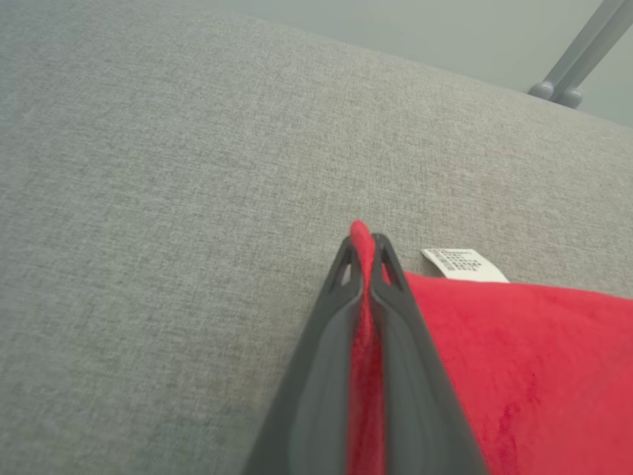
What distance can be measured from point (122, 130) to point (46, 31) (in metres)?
0.100

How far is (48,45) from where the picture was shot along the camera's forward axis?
181 millimetres

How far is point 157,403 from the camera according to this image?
0.334 ft

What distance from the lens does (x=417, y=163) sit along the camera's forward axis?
6.44 inches

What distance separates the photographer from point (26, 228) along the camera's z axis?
0.411 feet

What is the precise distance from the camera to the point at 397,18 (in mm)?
454

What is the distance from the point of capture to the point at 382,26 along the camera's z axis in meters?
0.467

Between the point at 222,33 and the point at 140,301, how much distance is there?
17.5 cm

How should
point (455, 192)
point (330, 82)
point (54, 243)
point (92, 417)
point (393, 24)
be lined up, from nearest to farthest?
point (92, 417)
point (54, 243)
point (455, 192)
point (330, 82)
point (393, 24)

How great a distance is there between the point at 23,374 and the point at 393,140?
173mm

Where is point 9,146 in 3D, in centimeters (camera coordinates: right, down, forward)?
(-12.9, -3.8, 14.3)

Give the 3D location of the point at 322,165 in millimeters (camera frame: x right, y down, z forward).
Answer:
(3, -35, 155)

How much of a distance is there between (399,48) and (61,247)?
0.527 meters

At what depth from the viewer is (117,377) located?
10.4 centimetres

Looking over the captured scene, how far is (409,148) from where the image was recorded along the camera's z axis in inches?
6.65

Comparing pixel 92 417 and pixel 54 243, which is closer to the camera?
pixel 92 417

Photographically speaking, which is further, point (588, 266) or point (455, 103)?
point (455, 103)
